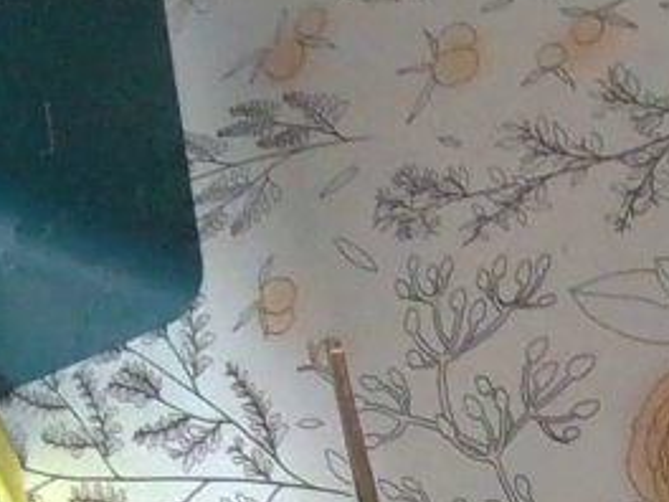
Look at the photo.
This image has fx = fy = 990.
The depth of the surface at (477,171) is 8.4 inches.
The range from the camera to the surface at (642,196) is 7.6 inches.
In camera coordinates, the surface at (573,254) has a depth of 7.8 inches.
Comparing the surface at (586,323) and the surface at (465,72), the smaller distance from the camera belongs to the surface at (586,323).
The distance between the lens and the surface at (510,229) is 8.1 inches.
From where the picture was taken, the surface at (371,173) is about 9.0 inches away.
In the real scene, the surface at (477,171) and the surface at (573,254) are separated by 1.2 inches, point to point.
